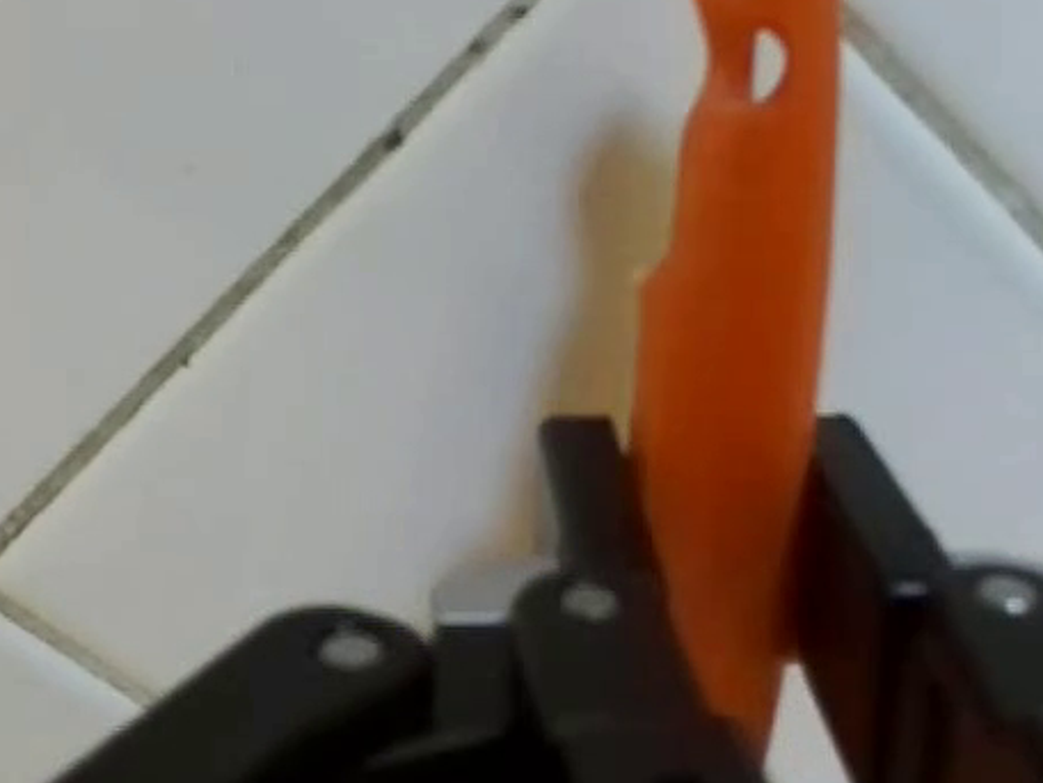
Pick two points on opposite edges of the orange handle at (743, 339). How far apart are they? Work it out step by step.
Real span ≈ 1.7 cm
Edge pixels: (640, 330), (820, 346)
Span in pixels = √((820 − 640)² + (346 − 330)²) = 181 px
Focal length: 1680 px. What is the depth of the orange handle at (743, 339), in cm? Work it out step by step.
Distance = focal length × real span / span in pixels = 1680 × 1.7 / 181 = 15.8 cm
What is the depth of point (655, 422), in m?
0.159
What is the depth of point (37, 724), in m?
0.201
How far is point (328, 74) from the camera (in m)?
0.168
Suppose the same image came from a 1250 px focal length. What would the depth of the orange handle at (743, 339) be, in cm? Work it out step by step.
Distance = focal length × real span / span in pixels = 1250 × 1.7 / 181 = 11.7 cm
